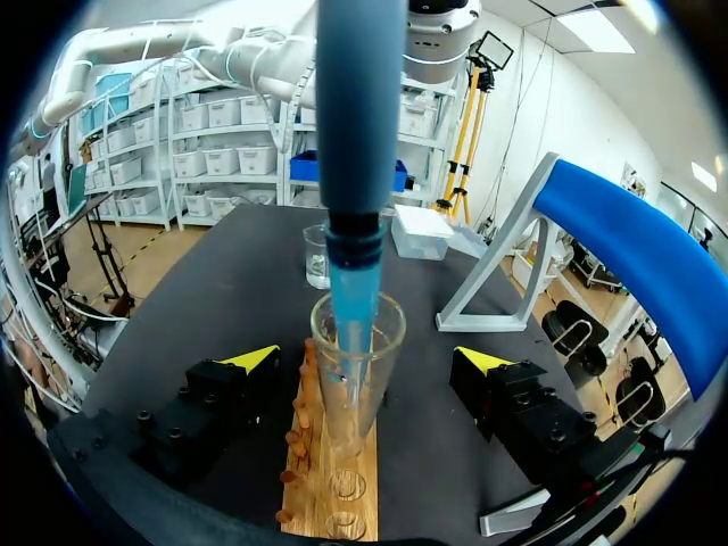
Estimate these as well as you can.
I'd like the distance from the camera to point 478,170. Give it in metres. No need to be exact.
About 2.09 metres
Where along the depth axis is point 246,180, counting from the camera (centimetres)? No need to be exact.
About 163 centimetres
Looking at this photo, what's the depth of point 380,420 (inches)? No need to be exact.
About 8 inches
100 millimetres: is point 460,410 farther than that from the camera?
Yes
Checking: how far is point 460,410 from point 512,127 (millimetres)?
About 2600 millimetres
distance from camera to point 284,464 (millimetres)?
About 152 millimetres
